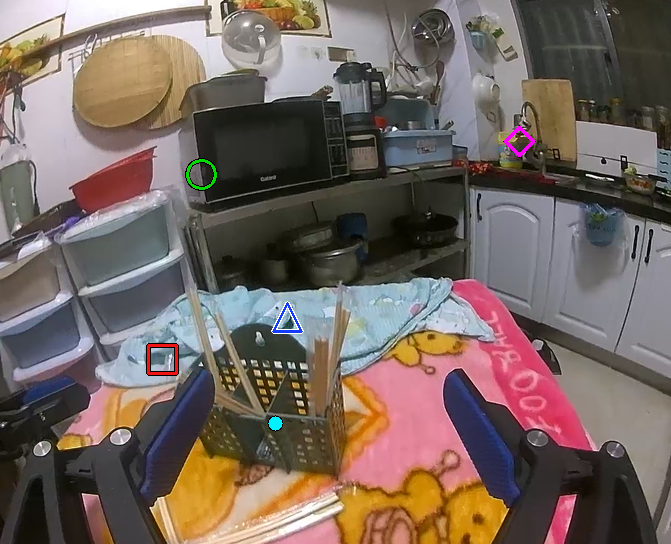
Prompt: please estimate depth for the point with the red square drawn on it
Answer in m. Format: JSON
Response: {"estimate_m": 0.524}

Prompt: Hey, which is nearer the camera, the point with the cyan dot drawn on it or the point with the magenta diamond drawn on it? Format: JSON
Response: {"estimate": "point with the cyan dot drawn on it"}

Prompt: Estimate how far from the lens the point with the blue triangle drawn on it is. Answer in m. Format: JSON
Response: {"estimate_m": 0.574}

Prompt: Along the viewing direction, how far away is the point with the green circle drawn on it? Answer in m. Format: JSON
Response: {"estimate_m": 0.744}

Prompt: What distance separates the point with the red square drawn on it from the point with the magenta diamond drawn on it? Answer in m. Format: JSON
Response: {"estimate_m": 1.789}

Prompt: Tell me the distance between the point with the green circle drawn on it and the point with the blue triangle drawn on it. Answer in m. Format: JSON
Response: {"estimate_m": 0.465}

